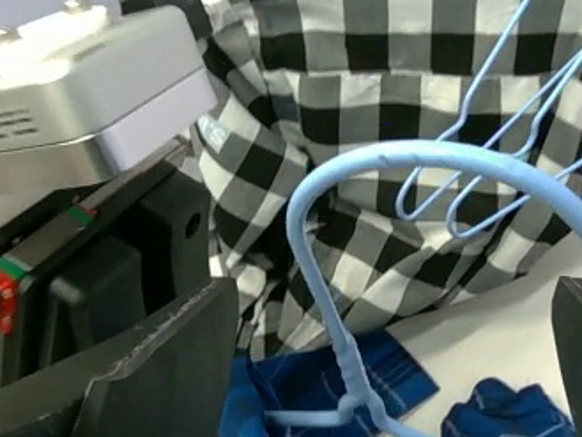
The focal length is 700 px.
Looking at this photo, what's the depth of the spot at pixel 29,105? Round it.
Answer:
around 0.14 metres
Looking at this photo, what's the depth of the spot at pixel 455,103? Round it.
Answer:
around 0.63 metres
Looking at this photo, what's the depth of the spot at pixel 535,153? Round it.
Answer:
around 0.65 metres
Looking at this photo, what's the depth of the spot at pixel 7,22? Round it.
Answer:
around 0.69 metres
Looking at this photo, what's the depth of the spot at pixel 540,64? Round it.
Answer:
around 0.62 metres
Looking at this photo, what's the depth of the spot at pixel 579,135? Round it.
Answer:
around 0.62 metres
